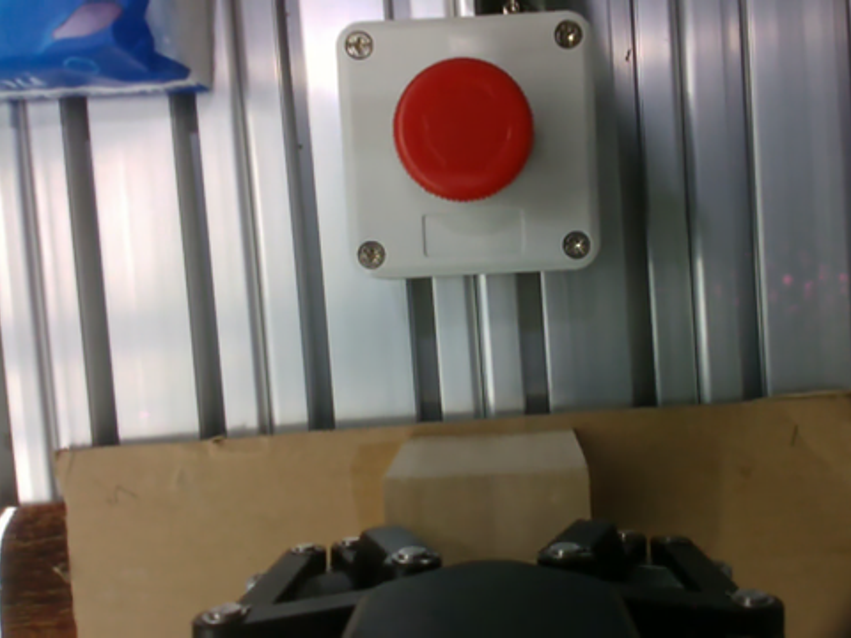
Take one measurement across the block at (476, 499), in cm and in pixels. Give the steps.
True size: about 5.3 cm
Endpoints: (386, 505), (589, 492)
Size in the image = sqrt((589 - 386)^2 + (505 - 492)^2) = 203 px
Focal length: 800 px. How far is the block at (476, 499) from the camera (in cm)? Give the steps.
Depth = focal length * true size / size in the image = 800 * 5.3 / 203 = 20.9 cm
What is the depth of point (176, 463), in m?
0.289
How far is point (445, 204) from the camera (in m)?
0.219
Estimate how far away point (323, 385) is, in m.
0.294
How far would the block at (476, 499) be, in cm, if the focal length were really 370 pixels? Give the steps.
Depth = focal length * true size / size in the image = 370 * 5.3 / 203 = 9.7 cm
